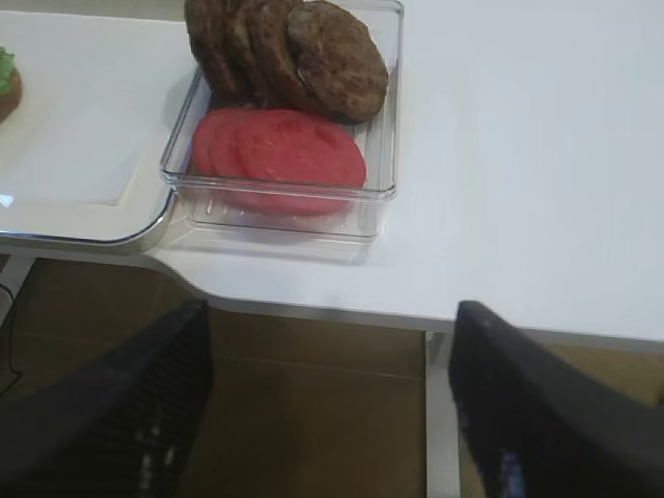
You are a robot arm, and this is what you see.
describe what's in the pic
A white table holds a clear container of brown patties and red slices, next to a tray with white paper on it, with dark blurry gripper fingers in the foreground.
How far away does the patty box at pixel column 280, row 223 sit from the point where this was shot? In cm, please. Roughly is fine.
Around 32 centimeters.
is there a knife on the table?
No, no knife in view.
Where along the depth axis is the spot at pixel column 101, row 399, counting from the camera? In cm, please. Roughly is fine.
That's 7 centimeters.
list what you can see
Brown patties, red tomato-like slices, a clear container, a tray with white paper, a bit of green leaf, a white table and dark gripper fingers.
